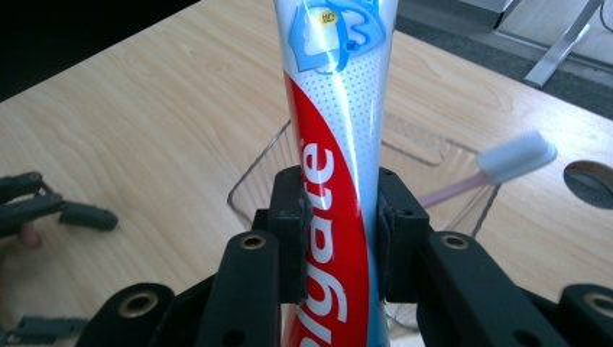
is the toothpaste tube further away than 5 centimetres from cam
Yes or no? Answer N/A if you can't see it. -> Yes.
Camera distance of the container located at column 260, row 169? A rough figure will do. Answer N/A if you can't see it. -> About 29 centimetres.
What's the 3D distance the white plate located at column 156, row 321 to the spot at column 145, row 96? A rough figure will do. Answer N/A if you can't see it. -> N/A
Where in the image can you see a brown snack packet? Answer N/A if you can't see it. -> N/A
